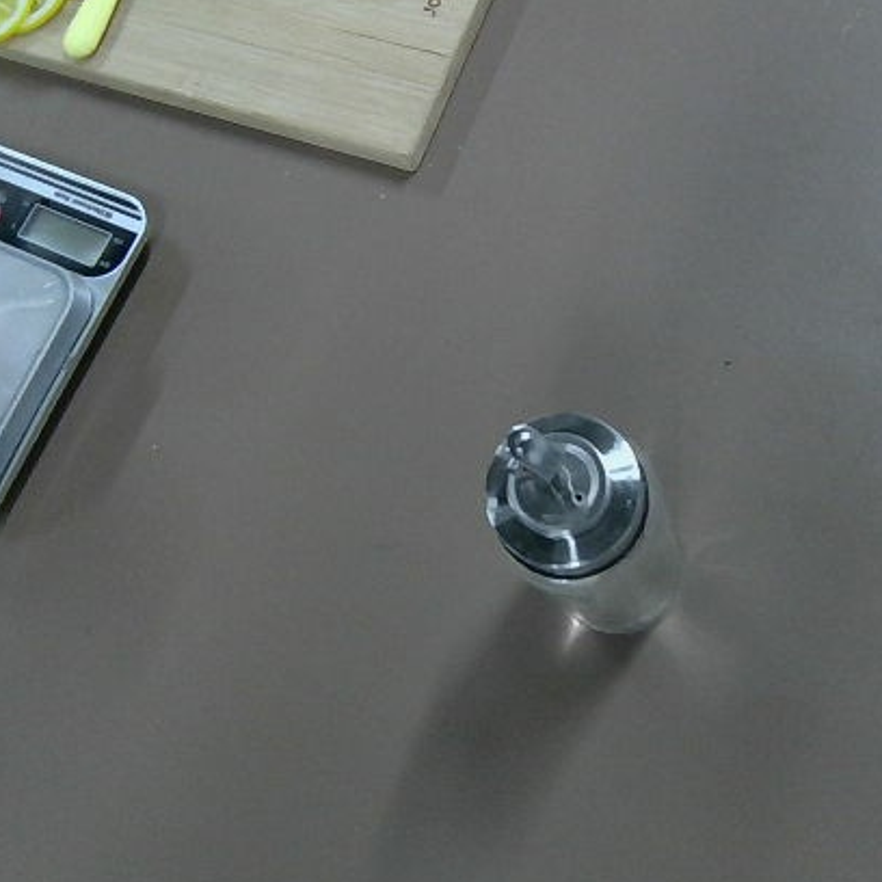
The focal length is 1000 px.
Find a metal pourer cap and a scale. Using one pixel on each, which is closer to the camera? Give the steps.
Metal pourer cap: pixel (567, 478), depth ~ 30.8 cm
Scale: pixel (37, 245), depth ~ 54.9 cm
Comparison: 30.8 < 54.9
Answer: metal pourer cap
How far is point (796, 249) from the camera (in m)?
0.50
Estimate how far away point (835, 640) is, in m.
0.45
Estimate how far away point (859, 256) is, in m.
0.49
